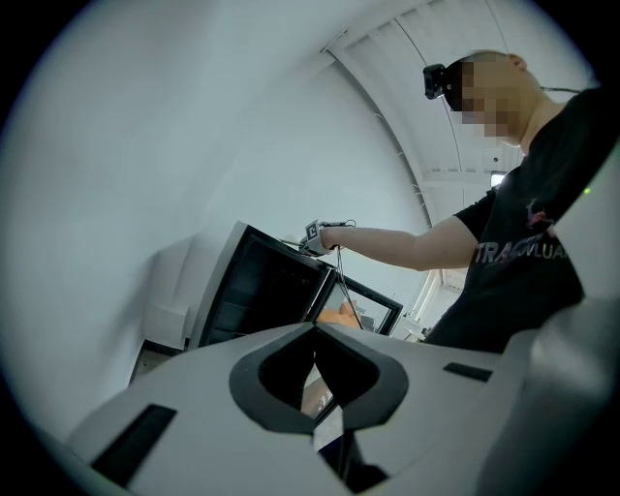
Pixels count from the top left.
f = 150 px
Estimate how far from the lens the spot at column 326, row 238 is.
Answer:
Approx. 43.9 centimetres.
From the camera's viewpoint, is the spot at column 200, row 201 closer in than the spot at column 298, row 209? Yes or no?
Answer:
Yes.
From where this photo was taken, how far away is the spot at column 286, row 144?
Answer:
Approx. 87.4 centimetres.
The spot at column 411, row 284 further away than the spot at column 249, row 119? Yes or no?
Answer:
Yes.
